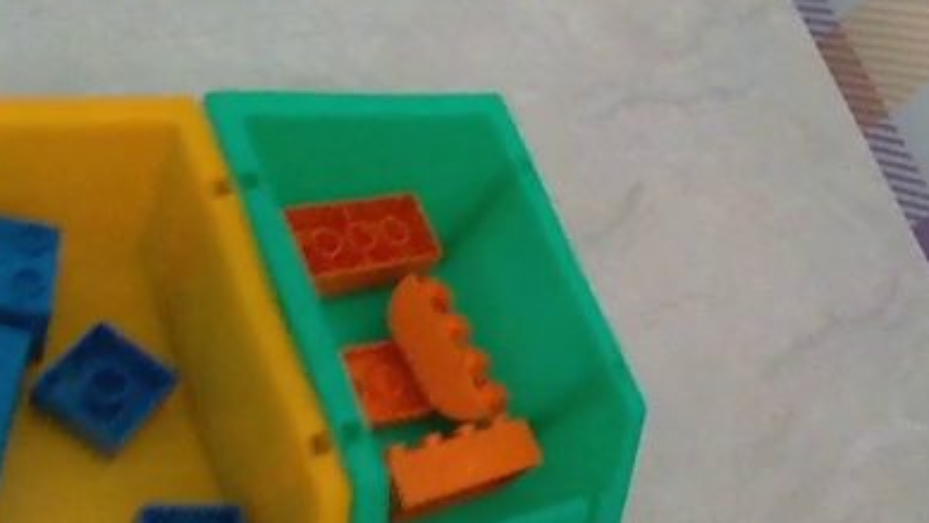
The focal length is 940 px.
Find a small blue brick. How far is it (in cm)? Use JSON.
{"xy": [108, 385], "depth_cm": 30.8}
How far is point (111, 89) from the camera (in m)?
0.371
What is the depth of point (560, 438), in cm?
37.5
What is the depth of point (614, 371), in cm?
34.8
